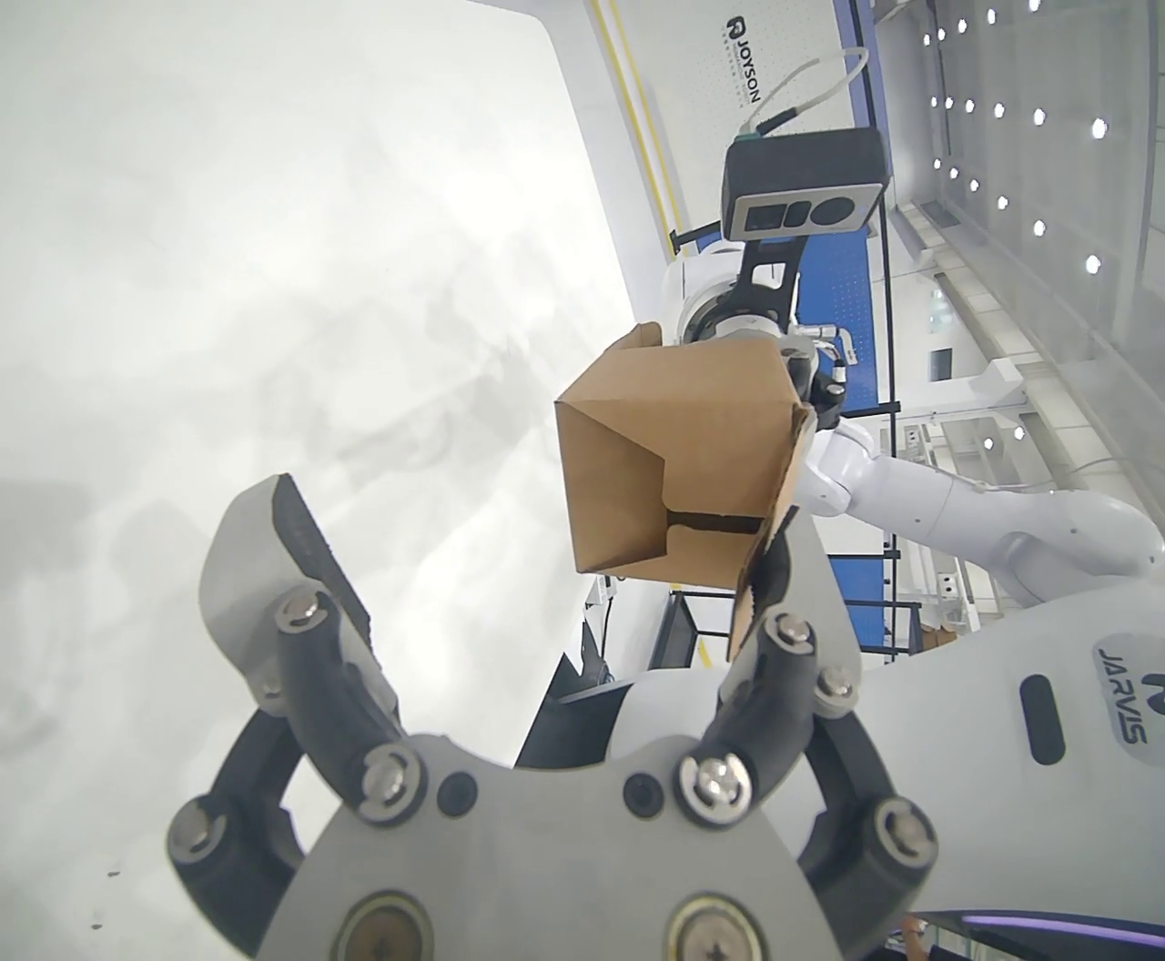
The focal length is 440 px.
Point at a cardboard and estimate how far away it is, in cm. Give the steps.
Pixel: (677, 445)
Edge pixels: (559, 441), (792, 467)
Apparent size = √((792 - 559)² + (467 - 441)²) = 234 px
Real size ≈ 8.0 cm
Distance = focal length × real size / apparent size = 440 × 8.0 / 234 = 15.0 cm
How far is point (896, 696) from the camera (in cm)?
38.6
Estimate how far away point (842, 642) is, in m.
0.08
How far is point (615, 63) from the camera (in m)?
2.27
